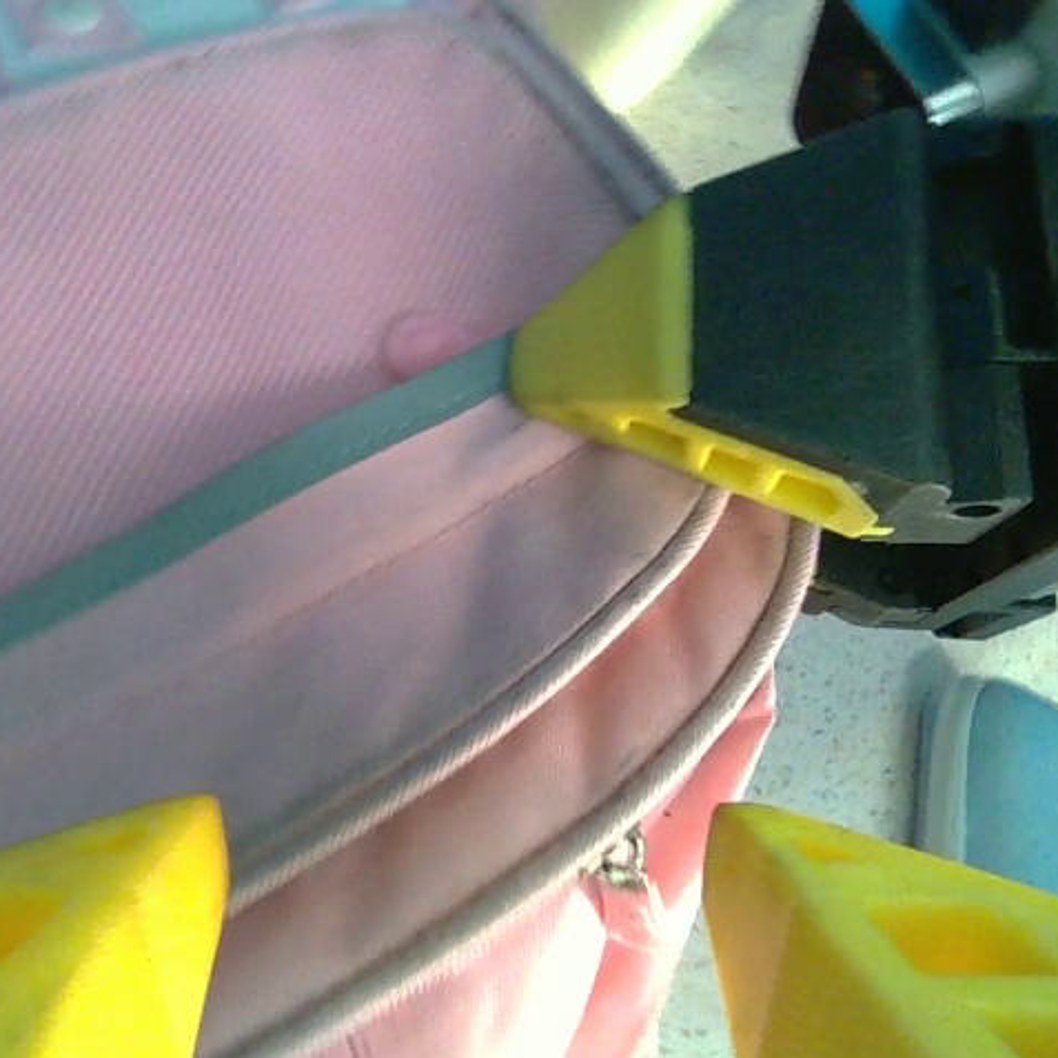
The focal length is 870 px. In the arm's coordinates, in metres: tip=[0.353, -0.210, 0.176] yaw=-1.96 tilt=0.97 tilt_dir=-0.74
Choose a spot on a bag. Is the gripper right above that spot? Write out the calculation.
Bag: at (149, 493)
Going straight down, the gripper lands at: (346, 863)
Gap right in the picture ≈ -0.034 m
Gap up in the picture ≈ 0.059 m
Picture right, in the arm's axes = (cos(yaw), sin(yaw)) = (cos(-1.96), sin(-1.96)) = (-0.379, -0.925)
Picture up, in the arm's axes = (-sin(yaw), cos(yaw)) = (0.925, -0.379)
Move = gap right × picture right + gap up × picture up = -0.034 × (-0.379, -0.925) + 0.059 × (0.925, -0.379) = (0.067, 0.009) m
Target = tip + move = (0.353, -0.210) + (0.067, 0.009) = (0.420, -0.201) m
Distance to move = √(0.067² + 0.009²) = 0.068 m
Lined up (within 0.02 m)? 0.068 ≥ 0.02, so no
